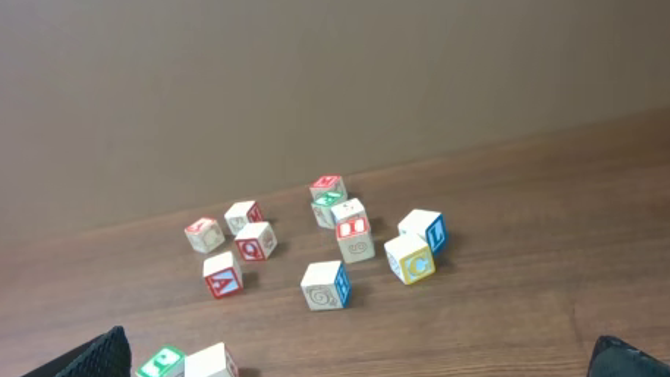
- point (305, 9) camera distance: 559 mm
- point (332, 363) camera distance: 351 mm
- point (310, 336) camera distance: 383 mm
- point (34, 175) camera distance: 725 mm
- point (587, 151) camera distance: 510 mm
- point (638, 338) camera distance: 288 mm
